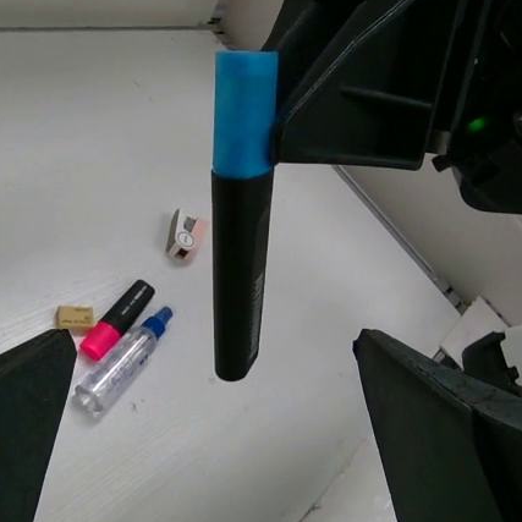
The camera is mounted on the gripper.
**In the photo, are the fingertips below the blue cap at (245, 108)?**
Yes.

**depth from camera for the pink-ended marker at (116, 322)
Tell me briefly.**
Looks like 18.2 inches.

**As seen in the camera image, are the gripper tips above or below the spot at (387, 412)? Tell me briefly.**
The gripper tips appear above the spot at (387, 412) in the camera image.

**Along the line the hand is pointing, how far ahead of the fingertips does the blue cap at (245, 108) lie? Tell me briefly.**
The blue cap at (245, 108): 1.5 inches.

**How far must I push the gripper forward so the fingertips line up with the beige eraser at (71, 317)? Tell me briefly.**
The beige eraser at (71, 317): 7.1 inches.

